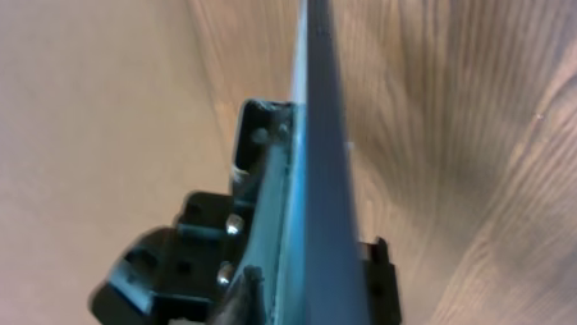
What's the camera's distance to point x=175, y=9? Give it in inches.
Around 18.3 in.
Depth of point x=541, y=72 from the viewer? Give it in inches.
That's 10.4 in.
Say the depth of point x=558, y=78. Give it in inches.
10.2 in.
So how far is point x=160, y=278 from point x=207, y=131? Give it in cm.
Roughly 44.6 cm in a straight line.
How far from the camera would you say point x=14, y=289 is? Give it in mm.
Approximately 480 mm.
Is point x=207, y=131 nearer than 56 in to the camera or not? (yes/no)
yes
